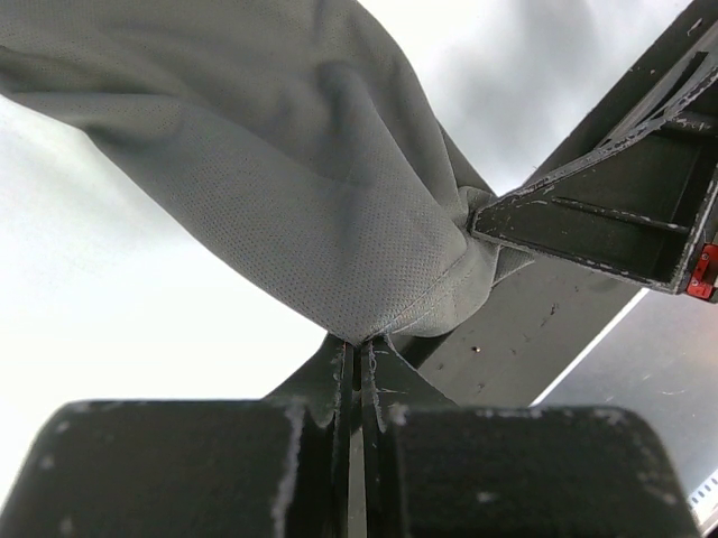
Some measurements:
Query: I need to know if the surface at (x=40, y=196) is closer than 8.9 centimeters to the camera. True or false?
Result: False.
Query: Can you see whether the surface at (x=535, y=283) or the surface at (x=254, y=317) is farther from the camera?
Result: The surface at (x=535, y=283).
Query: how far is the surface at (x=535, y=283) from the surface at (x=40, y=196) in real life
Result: 31.7 centimeters.
